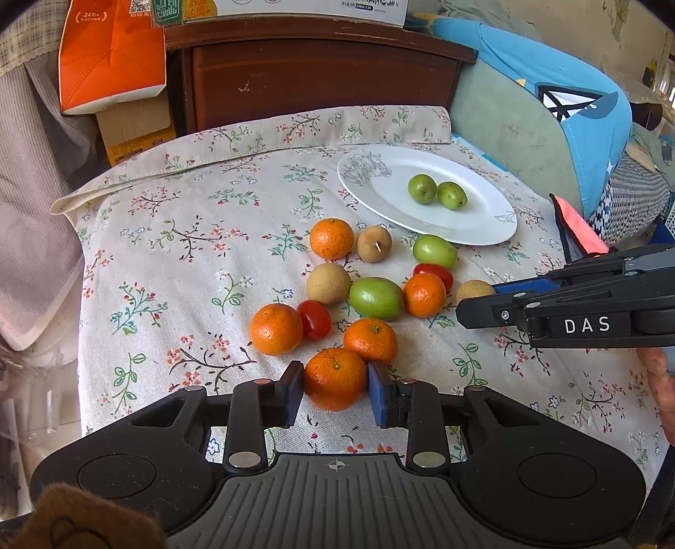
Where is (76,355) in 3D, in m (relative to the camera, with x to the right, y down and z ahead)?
(-0.516, 0.125, 0.451)

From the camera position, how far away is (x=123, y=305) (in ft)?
0.628

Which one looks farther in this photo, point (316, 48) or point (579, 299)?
point (316, 48)

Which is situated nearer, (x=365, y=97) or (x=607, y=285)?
(x=607, y=285)

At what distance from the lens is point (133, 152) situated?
1.355 feet

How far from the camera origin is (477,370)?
190mm

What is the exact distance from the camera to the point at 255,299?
0.211 metres

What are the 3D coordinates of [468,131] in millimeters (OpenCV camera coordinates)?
(240, -298, 493)

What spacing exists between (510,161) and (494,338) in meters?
0.386

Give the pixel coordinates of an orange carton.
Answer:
[109, 54]

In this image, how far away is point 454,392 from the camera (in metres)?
0.178

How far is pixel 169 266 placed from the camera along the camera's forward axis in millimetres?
221

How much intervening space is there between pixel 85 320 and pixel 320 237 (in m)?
0.192

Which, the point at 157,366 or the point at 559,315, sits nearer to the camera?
the point at 559,315

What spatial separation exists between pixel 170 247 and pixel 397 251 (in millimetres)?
190

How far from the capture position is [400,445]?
156 mm

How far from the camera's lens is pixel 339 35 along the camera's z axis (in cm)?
30.5

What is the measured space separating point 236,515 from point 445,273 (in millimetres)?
209
